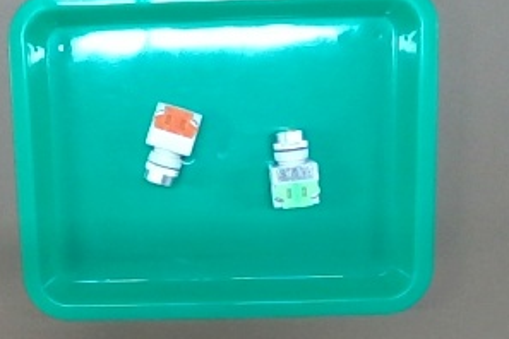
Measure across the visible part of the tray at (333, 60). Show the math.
Physical span ≈ 33.0 cm
Edge pixels: (16, 156), (434, 145)
Span in pixels = √((434 − 16)² + (156 − 145)²) = 418 px
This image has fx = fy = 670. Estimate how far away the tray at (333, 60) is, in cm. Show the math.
Distance from the camera = focal length × physical span / span in pixels = 670 × 33.0 / 418 = 52.9 cm
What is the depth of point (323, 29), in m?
0.536
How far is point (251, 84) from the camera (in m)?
0.544
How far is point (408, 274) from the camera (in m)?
0.535
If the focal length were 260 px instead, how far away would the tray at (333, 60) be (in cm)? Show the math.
Distance from the camera = focal length × physical span / span in pixels = 260 × 33.0 / 418 = 20.5 cm
